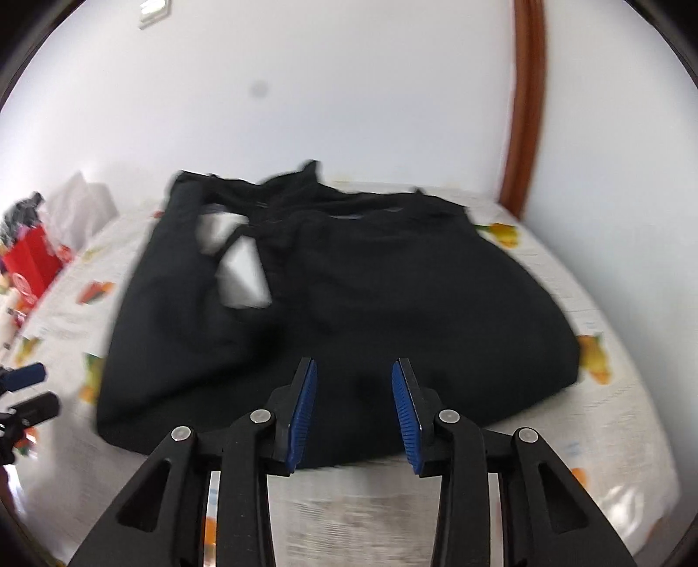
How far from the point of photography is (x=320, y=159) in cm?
50.5

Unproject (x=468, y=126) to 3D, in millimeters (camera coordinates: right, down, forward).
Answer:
(251, -362, 448)

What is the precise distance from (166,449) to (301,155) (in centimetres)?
55.9

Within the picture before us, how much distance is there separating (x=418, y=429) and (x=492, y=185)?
25.21 inches

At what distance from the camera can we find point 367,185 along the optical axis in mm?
516

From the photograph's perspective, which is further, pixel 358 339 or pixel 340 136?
pixel 340 136

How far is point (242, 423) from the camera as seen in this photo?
0.07 m

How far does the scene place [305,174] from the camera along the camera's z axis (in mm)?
357

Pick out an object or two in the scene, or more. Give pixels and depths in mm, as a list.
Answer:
- black fabric garment (349,305): 194 mm

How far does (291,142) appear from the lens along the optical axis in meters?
0.48

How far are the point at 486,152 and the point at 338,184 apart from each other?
345 millimetres

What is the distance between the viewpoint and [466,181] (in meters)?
0.53

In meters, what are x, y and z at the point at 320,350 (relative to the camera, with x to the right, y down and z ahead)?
(-0.019, 0.034, 0.165)

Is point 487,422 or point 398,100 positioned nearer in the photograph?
point 487,422

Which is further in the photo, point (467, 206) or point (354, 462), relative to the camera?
point (467, 206)

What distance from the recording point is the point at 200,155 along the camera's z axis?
0.45 m

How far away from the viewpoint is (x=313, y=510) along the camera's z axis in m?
0.10

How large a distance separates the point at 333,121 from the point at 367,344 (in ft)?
1.55
